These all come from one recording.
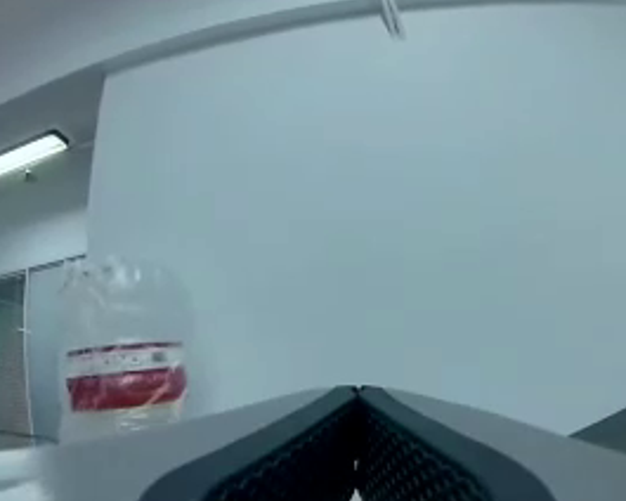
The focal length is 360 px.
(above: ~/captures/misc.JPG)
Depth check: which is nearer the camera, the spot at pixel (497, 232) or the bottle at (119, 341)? The bottle at (119, 341)
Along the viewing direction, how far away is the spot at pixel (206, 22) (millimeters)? 1005 mm
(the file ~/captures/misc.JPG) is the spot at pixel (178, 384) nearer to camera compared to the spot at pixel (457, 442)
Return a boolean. False
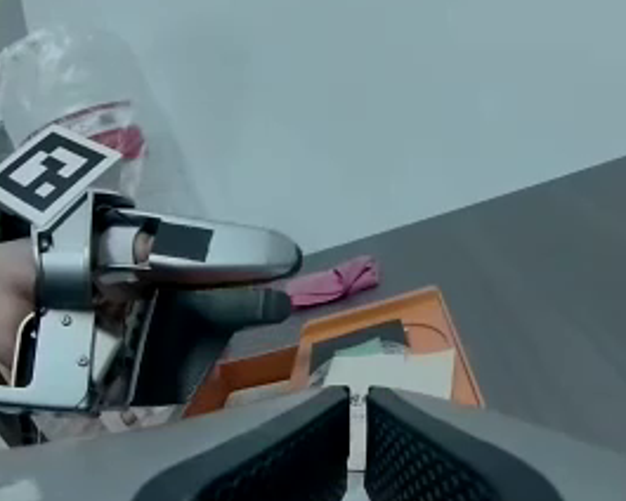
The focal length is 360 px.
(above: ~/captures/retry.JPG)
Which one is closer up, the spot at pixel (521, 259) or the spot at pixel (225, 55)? The spot at pixel (521, 259)
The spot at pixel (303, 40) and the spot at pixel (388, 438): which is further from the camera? The spot at pixel (303, 40)
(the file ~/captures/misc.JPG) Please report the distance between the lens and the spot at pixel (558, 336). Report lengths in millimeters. 670 mm
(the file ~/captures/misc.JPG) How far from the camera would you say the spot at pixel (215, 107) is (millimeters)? 952 mm
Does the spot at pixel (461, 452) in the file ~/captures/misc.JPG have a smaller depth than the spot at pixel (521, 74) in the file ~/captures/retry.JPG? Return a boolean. True
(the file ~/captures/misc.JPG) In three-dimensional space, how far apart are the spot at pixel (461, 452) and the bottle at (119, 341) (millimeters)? 573 mm
